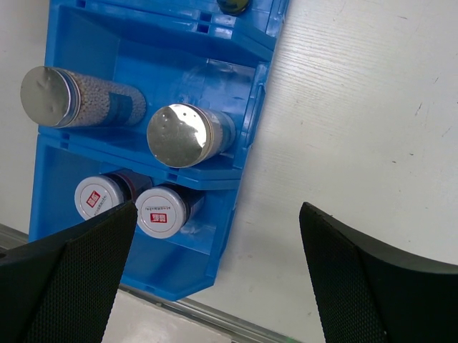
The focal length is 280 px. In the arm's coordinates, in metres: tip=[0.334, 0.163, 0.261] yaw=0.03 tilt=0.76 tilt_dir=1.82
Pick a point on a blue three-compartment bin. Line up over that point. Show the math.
Blue three-compartment bin: pixel (183, 51)
Where the gripper would land: (261, 162)
Error right in the picture ≈ -0.109 m
Error up in the picture ≈ 0.149 m
Picture right, in the arm's axes = (cos(yaw), sin(yaw)) = (cos(0.03), sin(0.03)) = (1.000, 0.030)
Picture up, in the arm's axes = (-sin(yaw), cos(yaw)) = (-0.030, 1.000)
Move = error right × picture right + error up × picture up = -0.109 × (1.000, 0.030) + 0.149 × (-0.030, 1.000) = (-0.113, 0.146) m
Goal = tip + move = (0.334, 0.163) + (-0.113, 0.146) = (0.221, 0.309) m
Distance to move = √((-0.113)² + 0.146²) = 0.185 m
Lined up to begin with (within 0.02 m)? 0.185 ≥ 0.02, so no
